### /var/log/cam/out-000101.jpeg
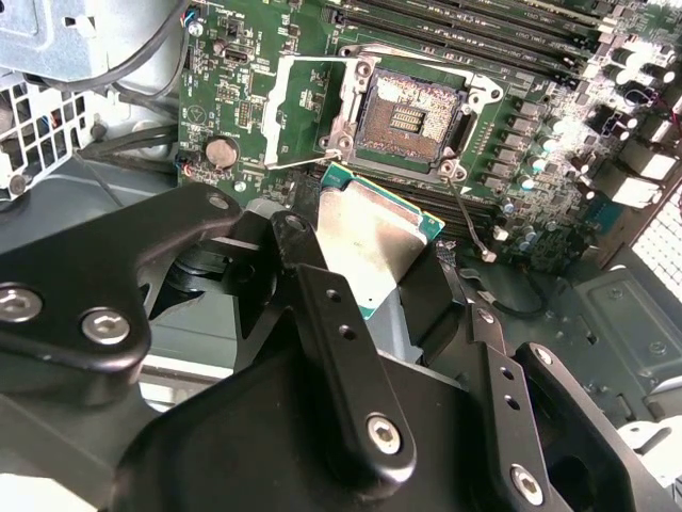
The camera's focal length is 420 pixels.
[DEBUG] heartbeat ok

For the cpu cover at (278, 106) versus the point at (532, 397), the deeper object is the cpu cover at (278, 106).
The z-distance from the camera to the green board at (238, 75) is 25.5 centimeters.
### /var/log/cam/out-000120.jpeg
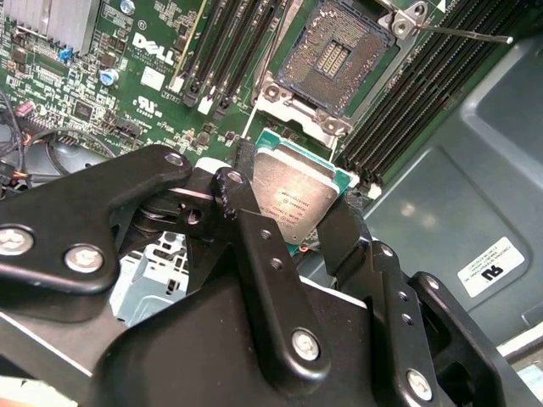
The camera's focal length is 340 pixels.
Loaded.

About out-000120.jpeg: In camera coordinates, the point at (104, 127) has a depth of 23.8 centimeters.
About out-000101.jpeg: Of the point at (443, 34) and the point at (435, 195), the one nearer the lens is the point at (443, 34).
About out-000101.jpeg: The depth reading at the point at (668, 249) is 25.0 centimeters.
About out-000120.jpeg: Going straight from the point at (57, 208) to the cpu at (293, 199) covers 9.5 centimeters.
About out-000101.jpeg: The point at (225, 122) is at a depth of 27.3 centimeters.
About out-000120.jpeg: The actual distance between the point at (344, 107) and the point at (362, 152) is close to 3.7 centimeters.
